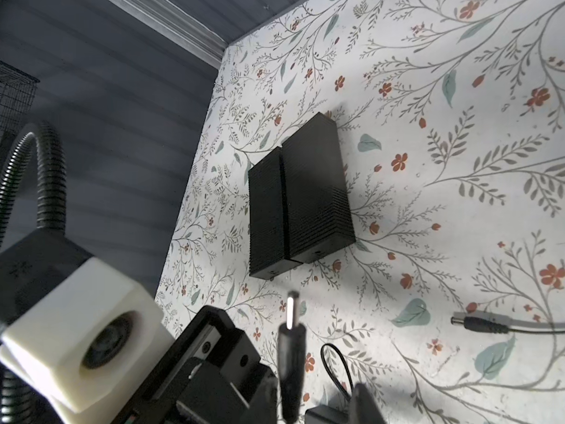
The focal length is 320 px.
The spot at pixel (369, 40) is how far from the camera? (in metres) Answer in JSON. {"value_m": 0.349}
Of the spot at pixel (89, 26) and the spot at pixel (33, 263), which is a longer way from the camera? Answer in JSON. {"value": "spot at pixel (89, 26)"}
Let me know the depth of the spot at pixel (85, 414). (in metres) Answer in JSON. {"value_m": 0.128}
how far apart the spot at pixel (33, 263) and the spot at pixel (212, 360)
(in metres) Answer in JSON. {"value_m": 0.101}
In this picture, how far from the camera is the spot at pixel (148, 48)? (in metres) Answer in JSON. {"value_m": 0.694}
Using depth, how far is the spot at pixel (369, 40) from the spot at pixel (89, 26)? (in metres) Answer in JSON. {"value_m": 0.555}
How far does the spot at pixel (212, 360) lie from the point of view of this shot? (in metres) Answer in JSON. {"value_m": 0.176}
